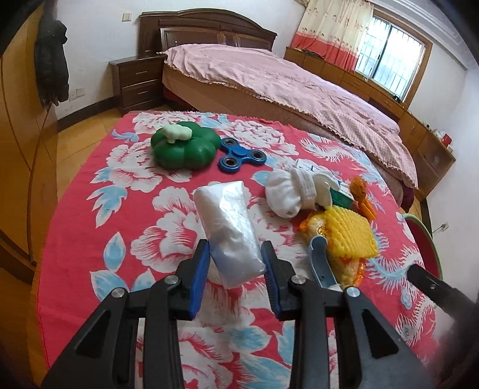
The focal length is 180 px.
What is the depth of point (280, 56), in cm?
252.9
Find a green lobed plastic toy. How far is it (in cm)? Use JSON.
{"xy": [175, 150], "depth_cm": 20.2}
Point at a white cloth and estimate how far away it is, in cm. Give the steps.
Pixel: (292, 191)
Edge pixels: (300, 167), (304, 209)
Span in pixels = √((304 - 300)² + (209 - 167)²) = 42 px
Physical span ≈ 4.4 cm
Depth = focal length × physical span / span in pixels = 180 × 4.4 / 42 = 18.9 cm
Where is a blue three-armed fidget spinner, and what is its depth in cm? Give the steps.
Pixel: (236, 154)
Edge pixels: (226, 154), (266, 159)
Span in pixels = √((266 - 226)² + (159 - 154)²) = 40 px
Physical span ≈ 5.7 cm
Depth = focal length × physical span / span in pixels = 180 × 5.7 / 40 = 25.6 cm
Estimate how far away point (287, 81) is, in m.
1.058
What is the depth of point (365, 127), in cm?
65.3
